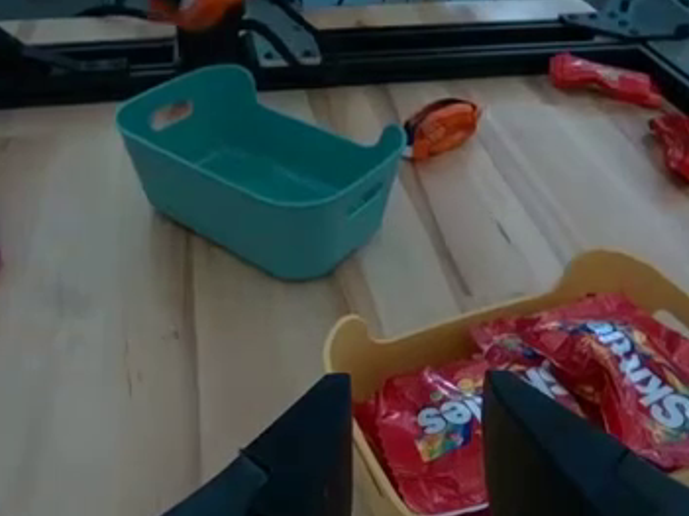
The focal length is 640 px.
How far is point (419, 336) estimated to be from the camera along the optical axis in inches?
10.48

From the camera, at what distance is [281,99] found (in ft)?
1.698

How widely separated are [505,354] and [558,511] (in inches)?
6.73

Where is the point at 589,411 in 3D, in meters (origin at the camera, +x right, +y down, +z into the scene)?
(0.084, 0.053, 0.218)

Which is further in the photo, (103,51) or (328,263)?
(103,51)

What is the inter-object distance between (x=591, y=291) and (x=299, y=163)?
7.95 inches

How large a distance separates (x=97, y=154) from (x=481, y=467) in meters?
0.355

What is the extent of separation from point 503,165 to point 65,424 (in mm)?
319

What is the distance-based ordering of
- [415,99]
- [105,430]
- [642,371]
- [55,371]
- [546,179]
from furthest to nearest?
[415,99] → [546,179] → [55,371] → [105,430] → [642,371]

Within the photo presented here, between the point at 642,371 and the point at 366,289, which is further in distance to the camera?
the point at 366,289

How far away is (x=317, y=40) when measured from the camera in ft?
1.811

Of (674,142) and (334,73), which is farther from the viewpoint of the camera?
(334,73)

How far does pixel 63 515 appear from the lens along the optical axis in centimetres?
24.1

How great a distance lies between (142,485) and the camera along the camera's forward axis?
25.2 cm

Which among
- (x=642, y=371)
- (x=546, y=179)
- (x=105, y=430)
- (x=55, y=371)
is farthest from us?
(x=546, y=179)

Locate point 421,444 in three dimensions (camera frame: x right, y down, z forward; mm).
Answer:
(25, 61, 208)

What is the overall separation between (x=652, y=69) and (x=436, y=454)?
47.1 centimetres

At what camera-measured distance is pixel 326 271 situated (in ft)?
1.119

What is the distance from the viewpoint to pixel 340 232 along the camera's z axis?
0.324 m

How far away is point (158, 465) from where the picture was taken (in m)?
0.259

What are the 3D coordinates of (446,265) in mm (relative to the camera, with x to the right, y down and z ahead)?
(58, 5, 362)

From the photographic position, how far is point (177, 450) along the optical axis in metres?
0.265

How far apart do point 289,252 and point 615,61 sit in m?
0.395
